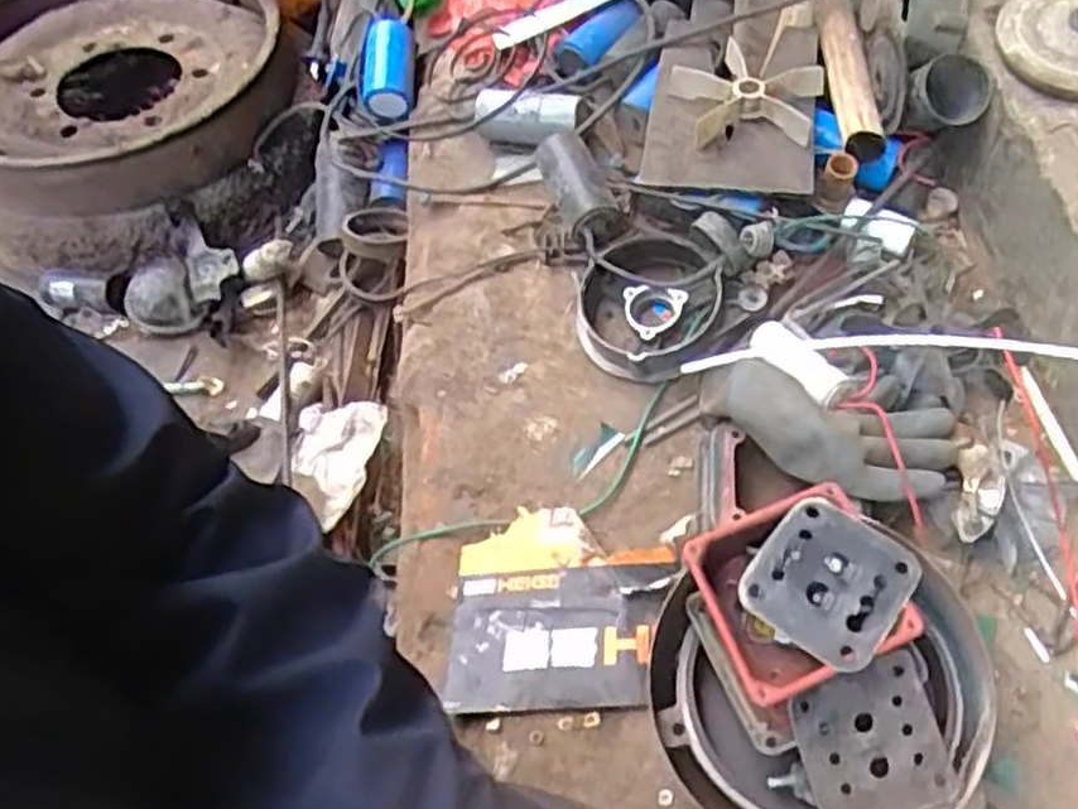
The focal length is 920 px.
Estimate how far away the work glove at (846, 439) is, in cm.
66.5
